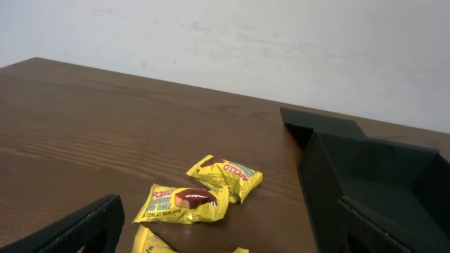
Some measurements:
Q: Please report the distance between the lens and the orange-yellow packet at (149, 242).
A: About 21.1 cm.
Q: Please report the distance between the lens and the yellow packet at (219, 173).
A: About 30.5 cm.
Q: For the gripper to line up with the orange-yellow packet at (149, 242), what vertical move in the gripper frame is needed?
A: You need 11.6 cm down.
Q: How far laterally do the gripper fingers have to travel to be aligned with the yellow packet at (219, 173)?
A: It comes to 0.9 cm left.
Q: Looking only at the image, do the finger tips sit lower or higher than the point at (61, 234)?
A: In the image, the finger tips appear higher than the point at (61, 234).
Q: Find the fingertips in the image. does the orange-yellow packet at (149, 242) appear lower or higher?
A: The orange-yellow packet at (149, 242) is lower in the image.
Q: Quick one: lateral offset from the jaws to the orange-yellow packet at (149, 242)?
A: Around 7.1 cm left.
